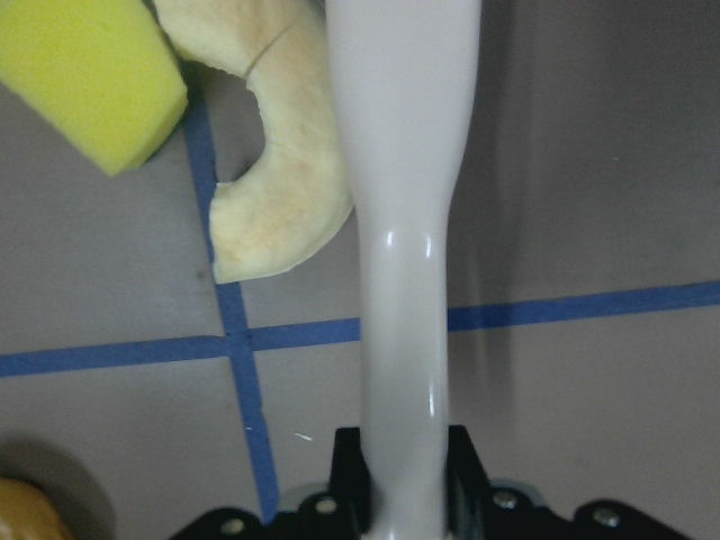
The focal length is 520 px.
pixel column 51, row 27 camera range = 15.3 cm
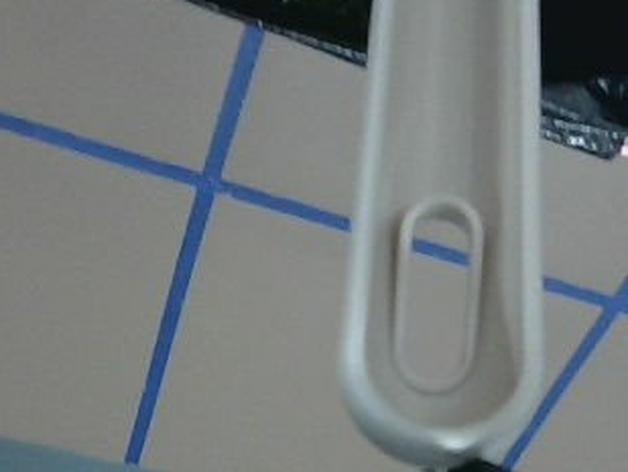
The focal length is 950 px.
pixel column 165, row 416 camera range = 63.8 cm
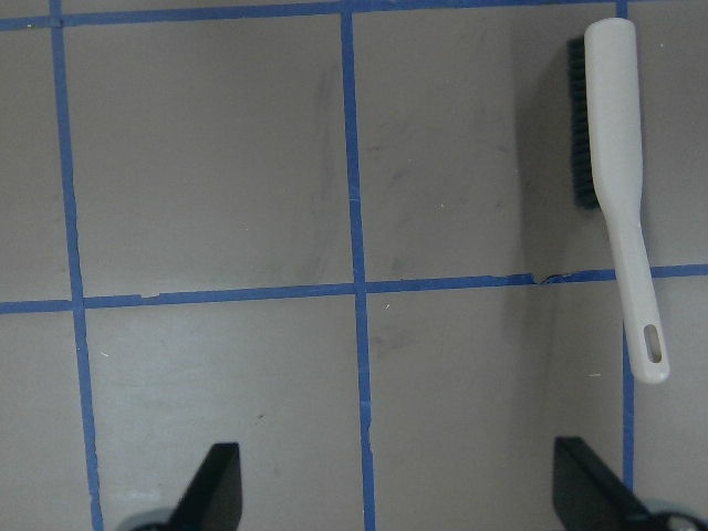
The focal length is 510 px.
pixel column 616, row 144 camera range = 39.1 cm
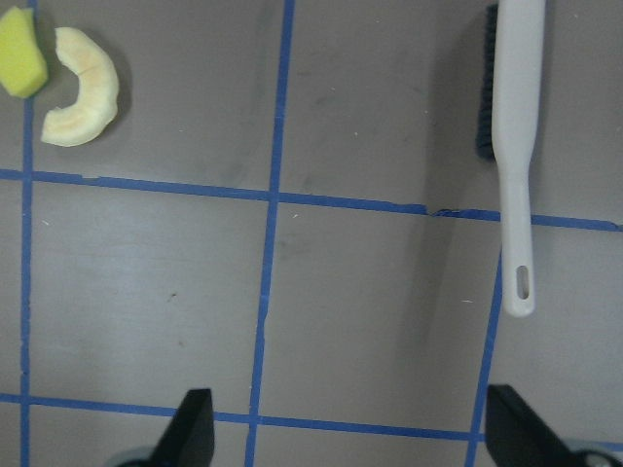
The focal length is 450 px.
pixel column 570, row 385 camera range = 47.5 cm
